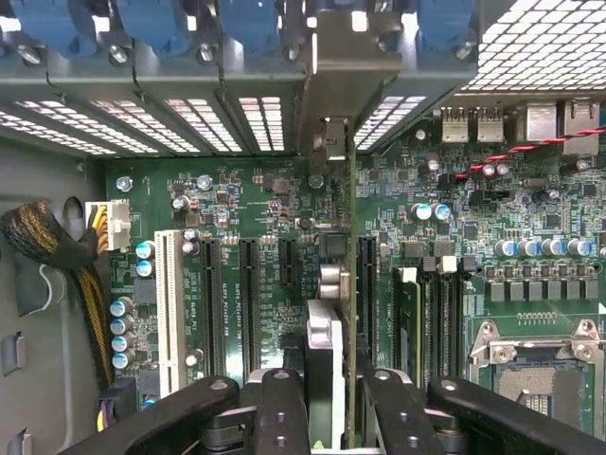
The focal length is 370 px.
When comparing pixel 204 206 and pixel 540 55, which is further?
pixel 204 206

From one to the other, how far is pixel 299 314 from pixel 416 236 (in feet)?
0.246

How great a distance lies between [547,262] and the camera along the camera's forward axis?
0.666 ft

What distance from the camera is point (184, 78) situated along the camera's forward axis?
8.8 cm

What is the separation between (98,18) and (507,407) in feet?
0.438

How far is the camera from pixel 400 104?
11.1 centimetres

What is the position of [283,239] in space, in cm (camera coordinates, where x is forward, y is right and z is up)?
(19.0, -0.9, -0.4)

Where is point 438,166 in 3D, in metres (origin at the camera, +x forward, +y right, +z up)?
(0.199, 0.073, 0.035)

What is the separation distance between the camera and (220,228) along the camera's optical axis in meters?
0.197

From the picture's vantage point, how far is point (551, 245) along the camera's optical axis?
0.644ft

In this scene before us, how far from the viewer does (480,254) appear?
7.94 inches

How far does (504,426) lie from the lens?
0.280 feet

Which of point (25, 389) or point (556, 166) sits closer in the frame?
point (25, 389)

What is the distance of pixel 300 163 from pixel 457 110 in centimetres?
8.2

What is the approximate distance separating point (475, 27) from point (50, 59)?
10.0cm

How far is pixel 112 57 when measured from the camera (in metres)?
0.086

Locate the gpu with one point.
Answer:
(350, 247)

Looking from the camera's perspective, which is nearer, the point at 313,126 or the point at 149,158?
the point at 313,126
